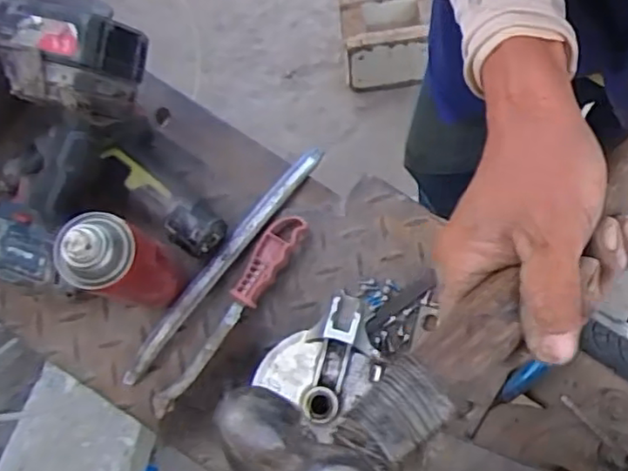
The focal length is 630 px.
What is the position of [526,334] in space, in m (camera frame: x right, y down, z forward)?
(0.096, 0.045, 0.277)

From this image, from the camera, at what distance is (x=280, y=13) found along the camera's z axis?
1.738 m

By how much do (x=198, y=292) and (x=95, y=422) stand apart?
2.252 feet

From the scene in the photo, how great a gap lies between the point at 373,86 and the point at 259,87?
0.286 meters

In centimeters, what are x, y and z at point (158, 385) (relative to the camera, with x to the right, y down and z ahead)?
(-14.5, 14.2, 61.3)

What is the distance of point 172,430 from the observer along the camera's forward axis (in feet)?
1.931

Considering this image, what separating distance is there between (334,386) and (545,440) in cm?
18.9

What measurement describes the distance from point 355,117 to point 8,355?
37.27 inches

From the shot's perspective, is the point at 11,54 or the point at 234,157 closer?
the point at 11,54

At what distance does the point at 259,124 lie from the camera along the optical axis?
1525 mm

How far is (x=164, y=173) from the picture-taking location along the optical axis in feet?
2.093

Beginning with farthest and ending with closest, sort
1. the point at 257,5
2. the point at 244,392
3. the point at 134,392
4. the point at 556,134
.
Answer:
the point at 257,5 → the point at 134,392 → the point at 556,134 → the point at 244,392

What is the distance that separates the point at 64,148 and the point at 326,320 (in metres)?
0.280

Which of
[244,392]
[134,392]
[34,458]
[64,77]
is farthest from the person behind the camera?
[34,458]

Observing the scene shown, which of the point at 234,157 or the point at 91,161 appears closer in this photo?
the point at 91,161

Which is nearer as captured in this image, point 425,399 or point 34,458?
point 425,399

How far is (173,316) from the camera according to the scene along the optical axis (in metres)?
0.619

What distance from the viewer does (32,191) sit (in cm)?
61.4

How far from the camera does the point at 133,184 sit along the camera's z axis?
624 mm

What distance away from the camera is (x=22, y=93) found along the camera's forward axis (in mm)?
590

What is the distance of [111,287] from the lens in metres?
0.491

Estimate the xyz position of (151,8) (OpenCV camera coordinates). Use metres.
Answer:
(-0.425, -0.604, 1.756)

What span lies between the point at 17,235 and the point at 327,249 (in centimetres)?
28.1
